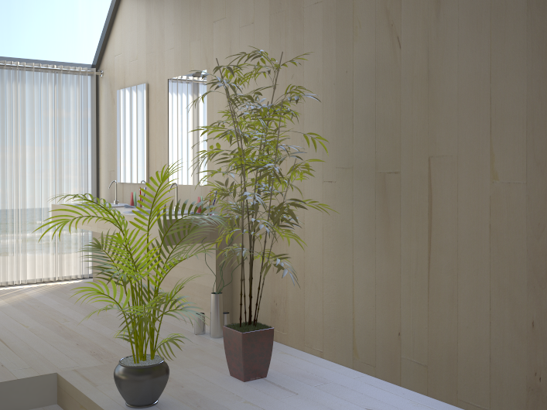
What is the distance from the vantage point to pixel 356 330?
3.79 meters

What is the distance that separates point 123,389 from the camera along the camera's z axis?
317 cm

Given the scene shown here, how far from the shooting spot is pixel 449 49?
317cm

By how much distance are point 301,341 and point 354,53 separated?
1.75m

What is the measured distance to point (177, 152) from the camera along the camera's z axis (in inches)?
217

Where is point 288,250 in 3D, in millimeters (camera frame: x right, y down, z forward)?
(97, 281, 4283)

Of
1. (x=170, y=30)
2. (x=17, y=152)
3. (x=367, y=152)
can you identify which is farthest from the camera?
(x=17, y=152)

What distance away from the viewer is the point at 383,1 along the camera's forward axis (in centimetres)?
352

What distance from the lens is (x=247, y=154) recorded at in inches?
141

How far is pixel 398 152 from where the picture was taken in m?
3.47

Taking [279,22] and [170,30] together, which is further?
[170,30]

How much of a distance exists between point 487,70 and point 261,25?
1.87 meters

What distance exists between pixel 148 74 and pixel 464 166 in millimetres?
3539

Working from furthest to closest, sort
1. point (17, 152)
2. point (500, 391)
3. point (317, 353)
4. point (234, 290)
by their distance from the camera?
point (17, 152), point (234, 290), point (317, 353), point (500, 391)

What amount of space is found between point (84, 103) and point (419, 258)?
442 cm

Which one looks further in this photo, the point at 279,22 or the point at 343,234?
the point at 279,22

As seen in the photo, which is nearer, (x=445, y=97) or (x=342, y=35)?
(x=445, y=97)

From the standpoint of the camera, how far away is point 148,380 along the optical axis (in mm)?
3151

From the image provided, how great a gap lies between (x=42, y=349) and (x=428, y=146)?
2647 millimetres

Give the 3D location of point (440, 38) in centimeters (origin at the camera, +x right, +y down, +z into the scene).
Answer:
(79, -79, 321)

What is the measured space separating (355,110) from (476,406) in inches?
63.8

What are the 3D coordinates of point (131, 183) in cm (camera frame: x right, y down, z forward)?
(-130, -20, 628)

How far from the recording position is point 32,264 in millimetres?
6511
